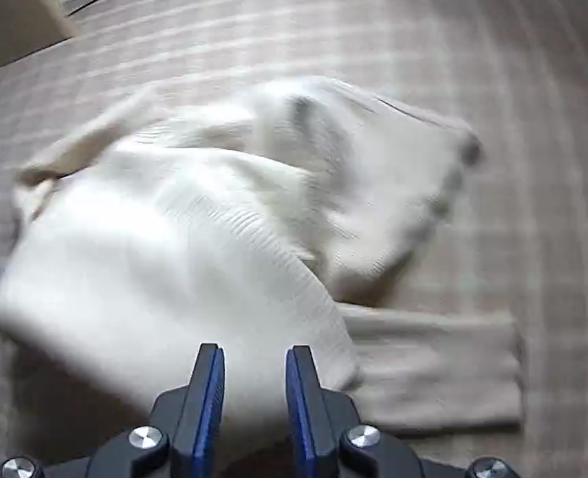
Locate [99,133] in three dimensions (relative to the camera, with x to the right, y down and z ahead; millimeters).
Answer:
(-187, -104, 373)

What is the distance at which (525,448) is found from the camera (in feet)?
0.704

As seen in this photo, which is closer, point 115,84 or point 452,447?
point 452,447

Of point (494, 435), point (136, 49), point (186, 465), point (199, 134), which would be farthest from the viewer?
point (136, 49)

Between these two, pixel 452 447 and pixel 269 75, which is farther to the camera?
pixel 269 75

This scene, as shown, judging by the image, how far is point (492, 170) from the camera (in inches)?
11.20

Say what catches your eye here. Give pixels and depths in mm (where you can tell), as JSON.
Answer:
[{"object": "sleeve", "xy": [439, 373], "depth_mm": 247}, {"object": "sweater", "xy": [184, 228]}]

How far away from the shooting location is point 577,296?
24.0 cm

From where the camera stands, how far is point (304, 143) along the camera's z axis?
1.052 feet

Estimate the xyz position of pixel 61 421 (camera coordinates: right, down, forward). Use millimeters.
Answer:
(-188, 151, 287)

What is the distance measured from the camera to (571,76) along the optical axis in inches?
11.80

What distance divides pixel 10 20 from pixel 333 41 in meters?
0.467

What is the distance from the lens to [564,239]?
25.5 cm

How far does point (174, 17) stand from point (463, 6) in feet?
1.046

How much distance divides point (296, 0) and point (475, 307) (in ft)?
1.129

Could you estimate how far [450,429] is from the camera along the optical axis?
23.2 cm

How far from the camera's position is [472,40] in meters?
0.333

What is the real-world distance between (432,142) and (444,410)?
18.9cm
